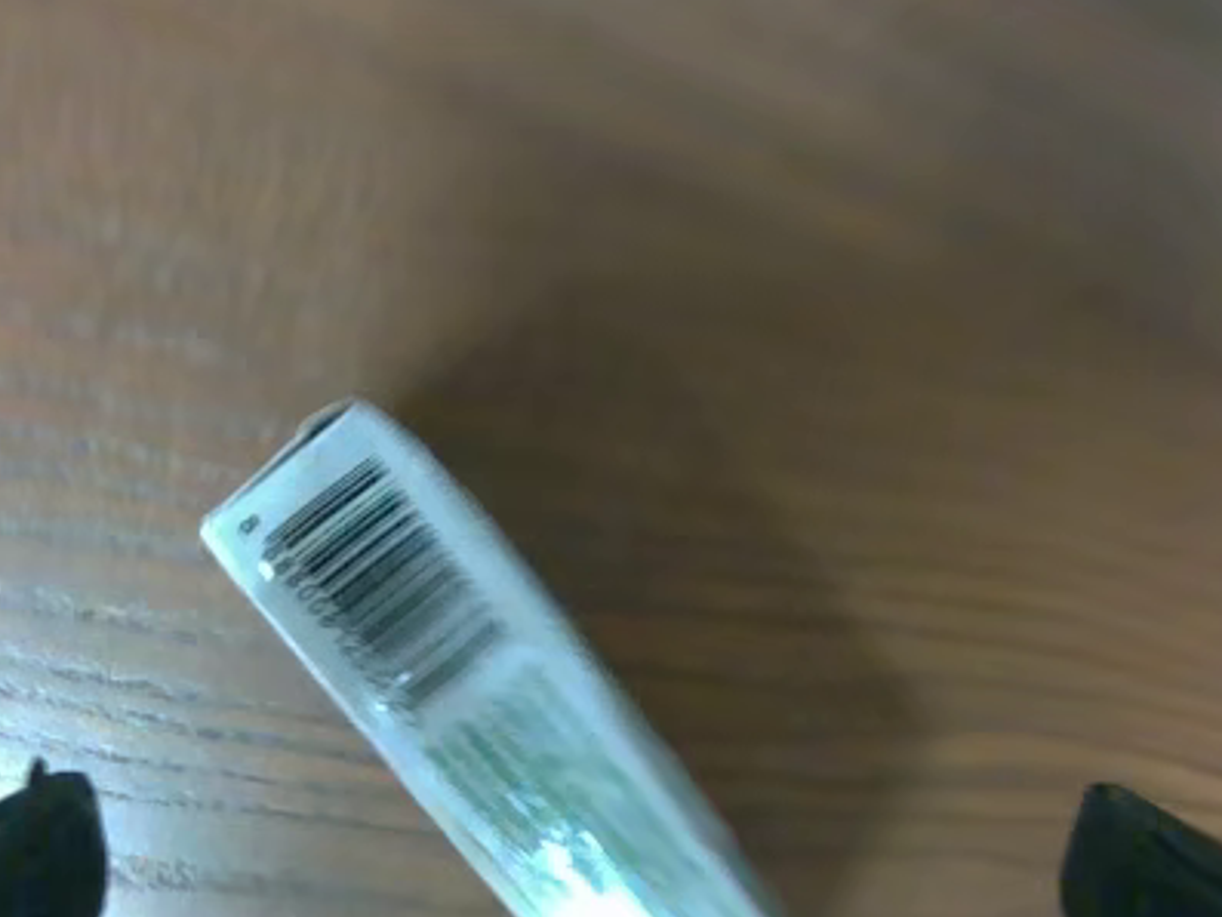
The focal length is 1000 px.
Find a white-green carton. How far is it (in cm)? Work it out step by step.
Position in the image: (361, 549)
Endpoints: (456, 842), (626, 701)
Apparent size = sqrt((626 - 456)^2 + (842 - 701)^2) = 221 px
Physical size: about 2.6 cm
Distance from the camera = focal length * physical size / apparent size = 1000 * 2.6 / 221 = 11.8 cm
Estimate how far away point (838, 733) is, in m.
0.175
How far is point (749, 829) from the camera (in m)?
0.173
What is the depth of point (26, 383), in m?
0.153
